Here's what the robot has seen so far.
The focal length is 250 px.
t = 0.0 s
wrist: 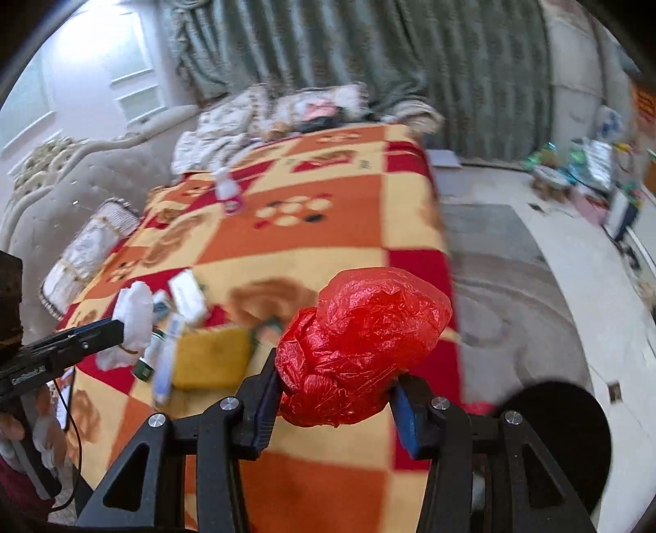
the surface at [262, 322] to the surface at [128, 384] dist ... 23.6 centimeters
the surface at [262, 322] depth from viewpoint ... 29.0 centimeters
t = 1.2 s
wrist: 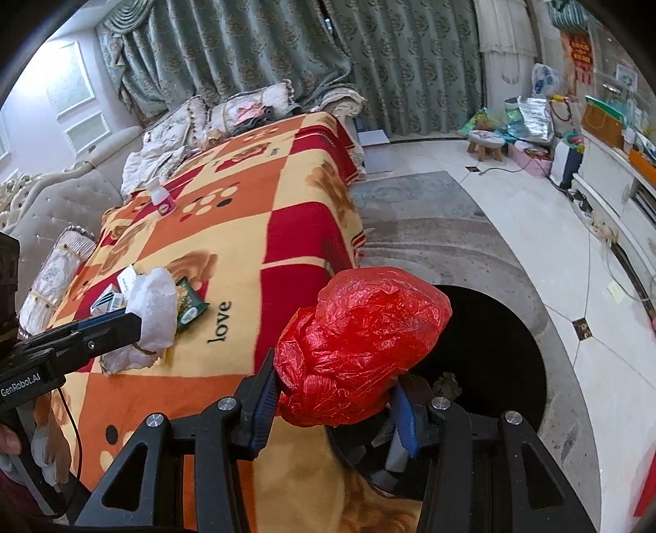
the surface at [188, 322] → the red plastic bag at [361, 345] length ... 24.1 centimeters
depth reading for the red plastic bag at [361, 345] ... 8.7 centimeters
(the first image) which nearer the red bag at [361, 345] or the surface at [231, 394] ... The red bag at [361, 345]
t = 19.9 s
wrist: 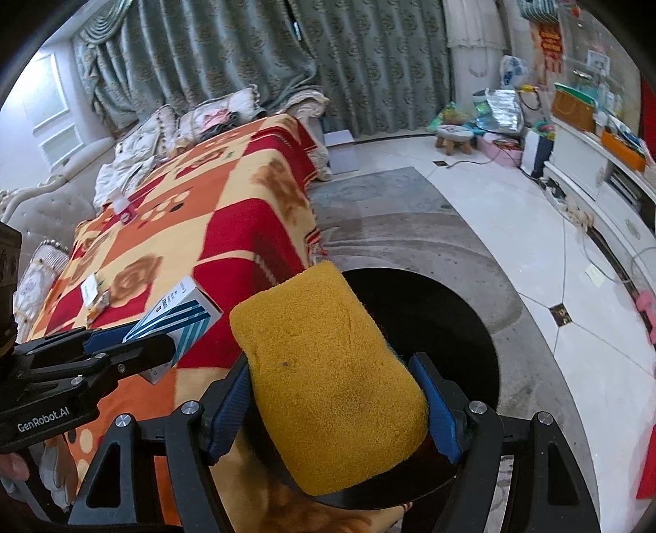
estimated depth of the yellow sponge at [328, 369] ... 9.4 centimeters
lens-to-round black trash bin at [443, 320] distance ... 20.7 centimeters
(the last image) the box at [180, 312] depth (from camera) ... 13.0 centimeters
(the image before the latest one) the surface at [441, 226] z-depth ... 96.5 centimeters
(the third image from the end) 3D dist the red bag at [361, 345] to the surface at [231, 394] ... 20.4 centimeters
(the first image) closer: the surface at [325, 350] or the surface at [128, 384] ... The surface at [325, 350]
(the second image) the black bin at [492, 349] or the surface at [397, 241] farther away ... The surface at [397, 241]
